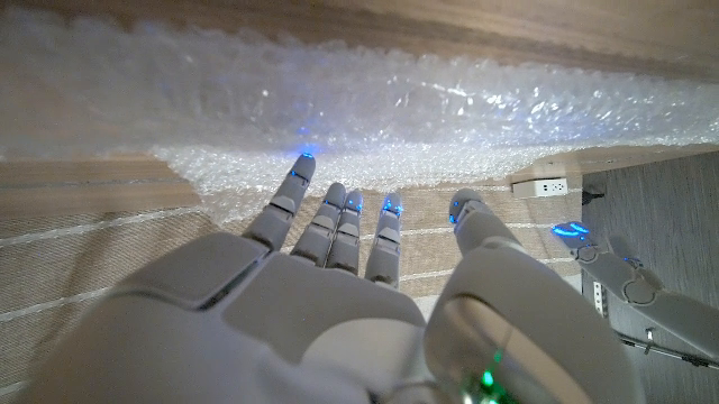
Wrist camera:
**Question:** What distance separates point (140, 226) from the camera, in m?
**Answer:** I'd estimate 0.461 meters.

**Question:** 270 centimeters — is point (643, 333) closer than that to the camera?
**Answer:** yes

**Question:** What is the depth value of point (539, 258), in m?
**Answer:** The depth is 0.809 meters.

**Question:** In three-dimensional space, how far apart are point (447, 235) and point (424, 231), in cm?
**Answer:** Close to 7.7 centimeters.

